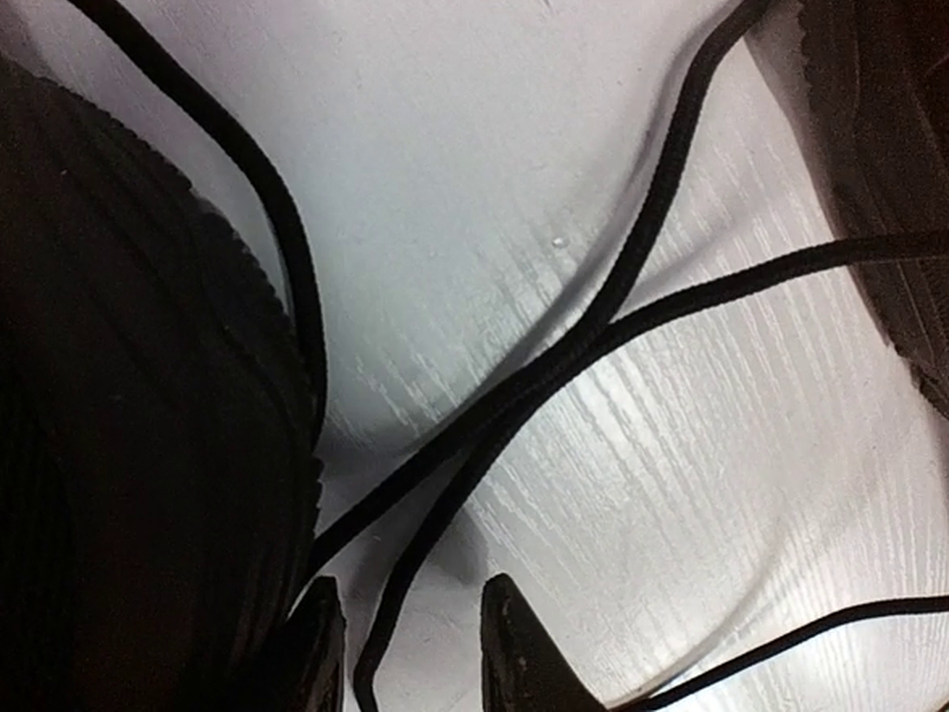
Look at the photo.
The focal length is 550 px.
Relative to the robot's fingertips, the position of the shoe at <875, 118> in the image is higher.
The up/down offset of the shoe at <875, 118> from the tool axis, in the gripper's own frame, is 8.8 cm up.
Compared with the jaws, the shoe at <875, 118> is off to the right.
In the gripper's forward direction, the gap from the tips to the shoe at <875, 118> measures 1.0 cm.
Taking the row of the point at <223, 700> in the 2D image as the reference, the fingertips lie above it.
